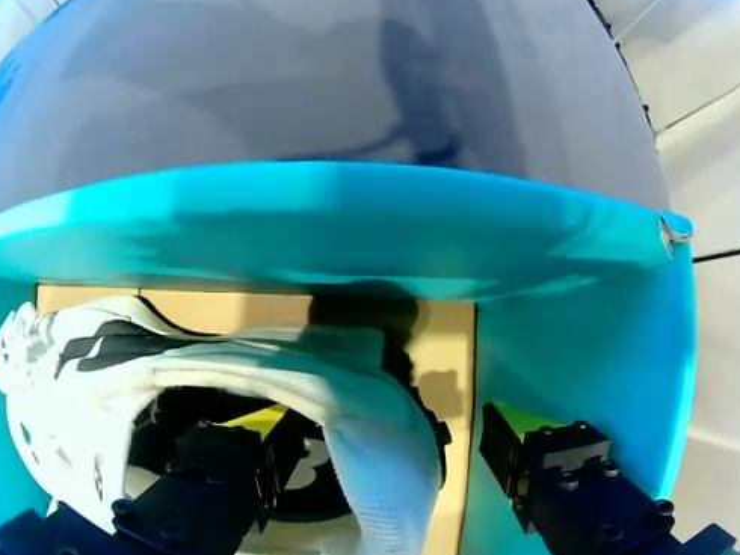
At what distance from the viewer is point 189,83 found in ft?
0.636

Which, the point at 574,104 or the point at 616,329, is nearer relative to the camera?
the point at 616,329

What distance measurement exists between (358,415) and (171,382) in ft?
0.190

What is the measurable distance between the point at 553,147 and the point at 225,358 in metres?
0.251

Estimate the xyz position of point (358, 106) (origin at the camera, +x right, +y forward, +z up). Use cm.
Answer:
(-1.0, 19.7, 11.7)

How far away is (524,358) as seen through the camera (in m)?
0.119

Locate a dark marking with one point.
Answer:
(97, 344)

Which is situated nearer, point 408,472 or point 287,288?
point 408,472

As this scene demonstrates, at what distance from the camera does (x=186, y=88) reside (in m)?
0.193

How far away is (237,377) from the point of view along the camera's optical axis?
86mm

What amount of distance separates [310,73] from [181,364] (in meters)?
0.212

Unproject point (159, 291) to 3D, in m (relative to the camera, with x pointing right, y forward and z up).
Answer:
(-0.133, 0.170, -0.008)

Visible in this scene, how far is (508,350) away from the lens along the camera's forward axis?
135 millimetres

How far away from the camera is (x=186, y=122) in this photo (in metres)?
0.190

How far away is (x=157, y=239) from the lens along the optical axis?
60 mm

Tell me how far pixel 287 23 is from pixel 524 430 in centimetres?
31.6

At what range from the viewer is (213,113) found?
0.192 metres

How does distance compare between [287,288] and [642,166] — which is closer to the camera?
[287,288]
